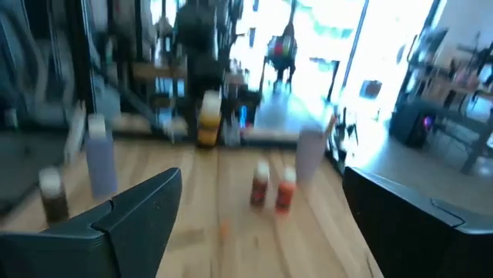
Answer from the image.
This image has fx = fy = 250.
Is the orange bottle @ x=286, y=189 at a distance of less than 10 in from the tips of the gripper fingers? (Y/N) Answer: N.
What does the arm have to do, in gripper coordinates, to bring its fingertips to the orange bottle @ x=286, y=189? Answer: Right 2.9 in, then down 8.9 in, then forward 13.7 in.
